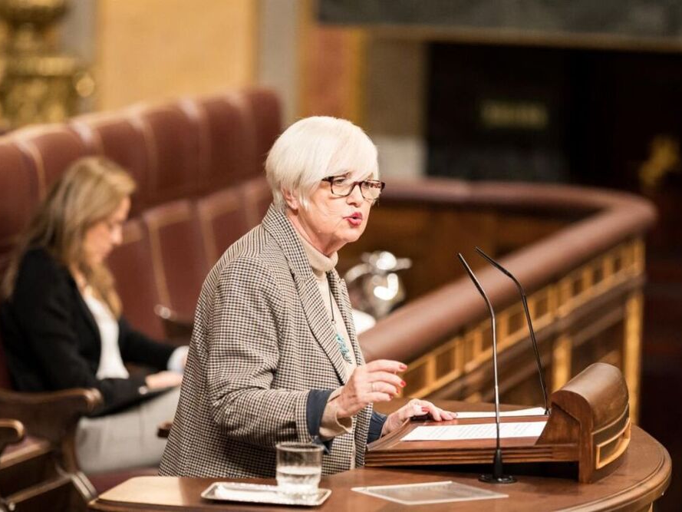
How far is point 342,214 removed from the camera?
4.63 metres

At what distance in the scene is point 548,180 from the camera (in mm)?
17235

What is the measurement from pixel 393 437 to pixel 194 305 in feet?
21.8

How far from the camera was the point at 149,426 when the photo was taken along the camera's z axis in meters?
7.96

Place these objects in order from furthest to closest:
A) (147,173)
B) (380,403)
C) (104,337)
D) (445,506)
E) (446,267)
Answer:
(446,267), (147,173), (104,337), (380,403), (445,506)

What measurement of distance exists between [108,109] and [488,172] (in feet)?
7.57

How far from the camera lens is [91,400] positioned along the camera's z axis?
24.3 ft

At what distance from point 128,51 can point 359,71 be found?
4.59 ft

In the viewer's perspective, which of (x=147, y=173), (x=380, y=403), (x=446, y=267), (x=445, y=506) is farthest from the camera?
(x=446, y=267)

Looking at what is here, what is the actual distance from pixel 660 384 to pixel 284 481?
45.5 feet

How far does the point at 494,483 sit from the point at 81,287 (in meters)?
4.13

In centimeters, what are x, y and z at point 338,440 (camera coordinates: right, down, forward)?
(0, 30, 468)

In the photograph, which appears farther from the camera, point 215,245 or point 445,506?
point 215,245

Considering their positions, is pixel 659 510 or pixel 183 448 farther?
pixel 659 510

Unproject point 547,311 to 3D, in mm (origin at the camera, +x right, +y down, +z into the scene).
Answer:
(742, 199, 10289)

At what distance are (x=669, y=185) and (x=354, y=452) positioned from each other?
1345cm

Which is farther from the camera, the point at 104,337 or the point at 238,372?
the point at 104,337

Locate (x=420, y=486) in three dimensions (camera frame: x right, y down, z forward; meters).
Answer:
(0.12, 0.35, 4.34)

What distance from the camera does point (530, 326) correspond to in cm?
471

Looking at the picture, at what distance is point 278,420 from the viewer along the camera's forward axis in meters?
4.34

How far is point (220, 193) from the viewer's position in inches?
484

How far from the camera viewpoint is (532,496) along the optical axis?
4238 millimetres

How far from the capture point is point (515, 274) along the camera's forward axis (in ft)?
30.0
